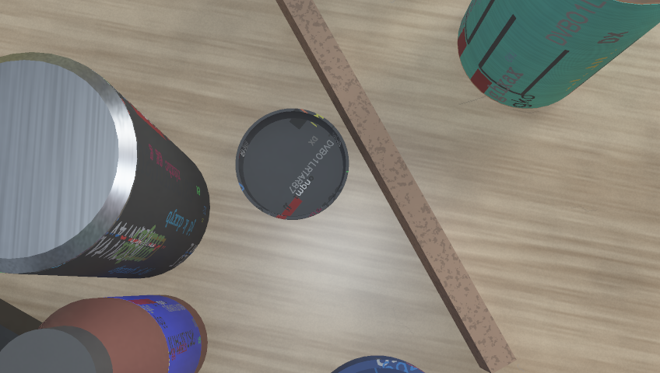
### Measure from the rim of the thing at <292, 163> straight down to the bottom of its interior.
roughly 0.8 cm

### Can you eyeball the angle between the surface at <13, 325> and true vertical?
roughly 0°

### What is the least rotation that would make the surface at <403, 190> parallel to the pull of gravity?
roughly 90°

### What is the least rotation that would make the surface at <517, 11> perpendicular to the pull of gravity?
roughly 90°

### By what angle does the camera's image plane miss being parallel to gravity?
roughly 81°

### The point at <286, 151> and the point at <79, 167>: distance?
roughly 13.3 cm

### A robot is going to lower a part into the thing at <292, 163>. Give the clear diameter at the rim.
roughly 5.0 cm

